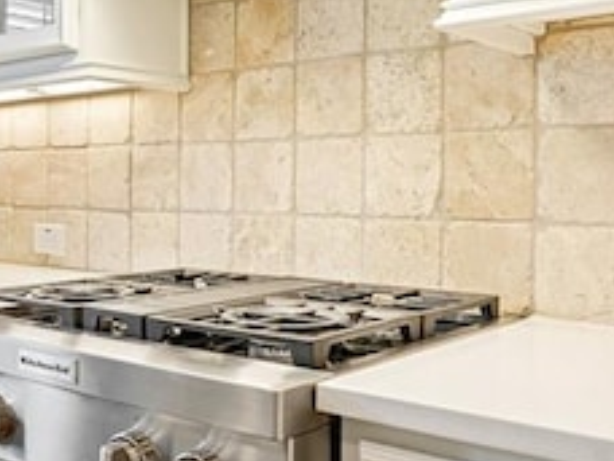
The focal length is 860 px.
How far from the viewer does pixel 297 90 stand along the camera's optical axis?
1826 mm

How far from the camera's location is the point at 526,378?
1121 millimetres

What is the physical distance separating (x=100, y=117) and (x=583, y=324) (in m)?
1.23

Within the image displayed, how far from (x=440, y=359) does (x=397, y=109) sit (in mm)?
634

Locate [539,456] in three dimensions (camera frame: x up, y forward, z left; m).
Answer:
(-0.22, 0.92, -0.22)

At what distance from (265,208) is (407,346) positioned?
673 mm

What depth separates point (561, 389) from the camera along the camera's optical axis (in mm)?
1070

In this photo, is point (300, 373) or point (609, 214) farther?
point (609, 214)

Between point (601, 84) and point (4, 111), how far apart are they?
1.60m

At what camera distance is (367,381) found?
42.0 inches

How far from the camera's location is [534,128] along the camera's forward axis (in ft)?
5.14

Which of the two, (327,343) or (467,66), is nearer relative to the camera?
(327,343)

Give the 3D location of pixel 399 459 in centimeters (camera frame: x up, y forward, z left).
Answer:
(-26, 102, -10)

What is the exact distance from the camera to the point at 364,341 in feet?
3.98

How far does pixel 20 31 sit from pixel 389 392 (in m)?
1.28

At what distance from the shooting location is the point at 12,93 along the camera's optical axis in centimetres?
202

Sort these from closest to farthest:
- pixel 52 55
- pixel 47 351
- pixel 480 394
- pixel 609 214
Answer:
pixel 480 394 < pixel 47 351 < pixel 609 214 < pixel 52 55

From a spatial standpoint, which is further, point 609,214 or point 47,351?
point 609,214

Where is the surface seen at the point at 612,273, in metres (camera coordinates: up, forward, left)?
(-0.06, 1.52, -0.48)

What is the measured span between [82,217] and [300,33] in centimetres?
78

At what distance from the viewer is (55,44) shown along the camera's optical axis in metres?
1.76

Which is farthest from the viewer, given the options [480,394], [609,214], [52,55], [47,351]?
[52,55]

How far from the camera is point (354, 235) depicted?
69.6 inches
